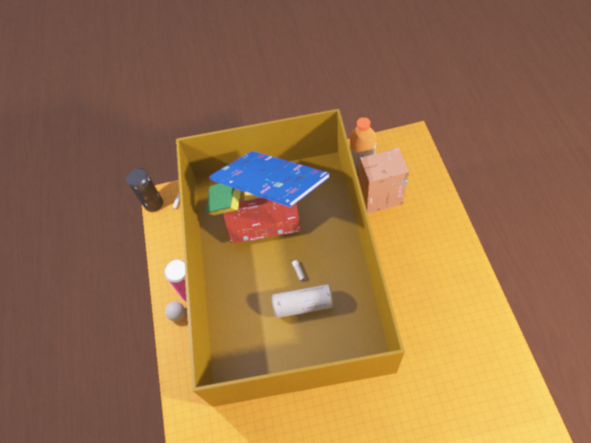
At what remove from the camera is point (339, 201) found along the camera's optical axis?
4.375ft

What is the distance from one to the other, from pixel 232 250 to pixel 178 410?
0.386 m

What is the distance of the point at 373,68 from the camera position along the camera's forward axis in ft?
8.507

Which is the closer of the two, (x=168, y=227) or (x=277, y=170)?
(x=277, y=170)

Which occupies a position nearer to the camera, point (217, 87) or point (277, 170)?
point (277, 170)

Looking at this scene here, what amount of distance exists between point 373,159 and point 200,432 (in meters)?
0.706

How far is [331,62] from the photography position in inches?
103.81

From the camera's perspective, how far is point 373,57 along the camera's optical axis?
2.630m

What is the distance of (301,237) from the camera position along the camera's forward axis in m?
1.293

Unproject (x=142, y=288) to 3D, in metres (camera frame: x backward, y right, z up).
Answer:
(-2.120, -0.619, -0.273)

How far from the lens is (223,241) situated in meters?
1.306

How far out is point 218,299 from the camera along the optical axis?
4.043ft

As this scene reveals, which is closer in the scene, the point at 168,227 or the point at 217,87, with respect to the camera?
the point at 168,227

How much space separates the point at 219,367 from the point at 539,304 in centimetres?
134.1

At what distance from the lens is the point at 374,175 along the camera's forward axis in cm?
119.3

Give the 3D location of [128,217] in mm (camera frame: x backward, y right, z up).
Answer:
(-2291, -731, 17)

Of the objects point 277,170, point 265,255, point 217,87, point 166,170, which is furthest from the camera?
point 217,87

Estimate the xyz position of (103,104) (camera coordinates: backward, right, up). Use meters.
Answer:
(-2.631, -0.969, 0.592)

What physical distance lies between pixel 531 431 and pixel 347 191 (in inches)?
26.33

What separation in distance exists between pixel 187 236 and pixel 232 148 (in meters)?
0.282

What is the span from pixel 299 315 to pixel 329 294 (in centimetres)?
9.3

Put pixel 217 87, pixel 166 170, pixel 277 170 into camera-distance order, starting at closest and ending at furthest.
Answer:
pixel 277 170, pixel 166 170, pixel 217 87

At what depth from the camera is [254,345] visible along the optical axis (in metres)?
1.171
